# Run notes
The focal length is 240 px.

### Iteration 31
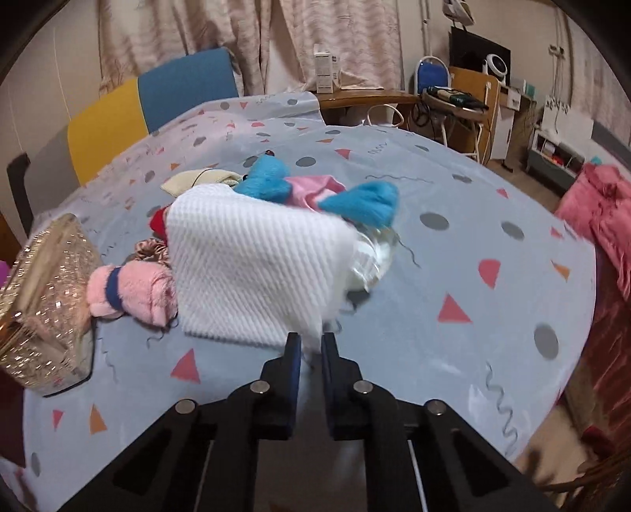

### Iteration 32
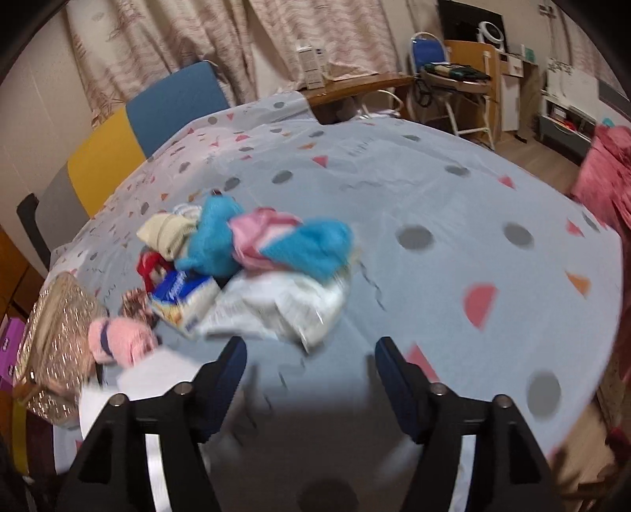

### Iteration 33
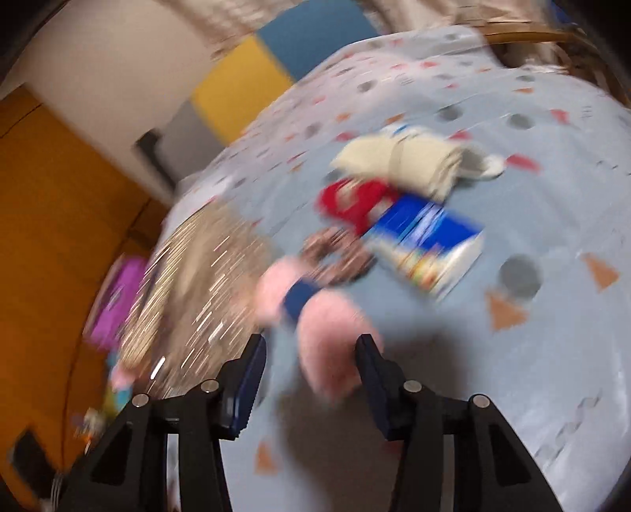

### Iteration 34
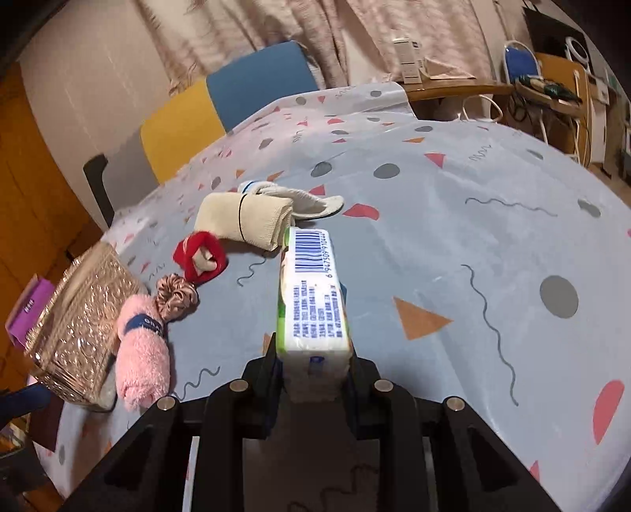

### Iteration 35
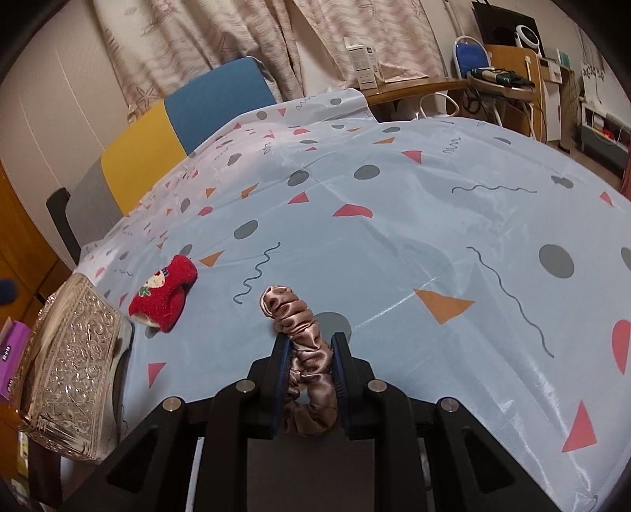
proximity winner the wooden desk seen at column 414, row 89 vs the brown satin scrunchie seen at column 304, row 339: the brown satin scrunchie
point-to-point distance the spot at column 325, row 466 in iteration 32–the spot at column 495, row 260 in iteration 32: 19cm
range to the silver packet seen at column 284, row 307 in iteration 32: 15cm
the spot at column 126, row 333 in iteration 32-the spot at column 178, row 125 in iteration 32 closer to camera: the spot at column 126, row 333 in iteration 32
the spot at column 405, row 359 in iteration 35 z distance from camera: 11cm
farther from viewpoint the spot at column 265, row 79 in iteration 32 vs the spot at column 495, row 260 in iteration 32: the spot at column 265, row 79 in iteration 32
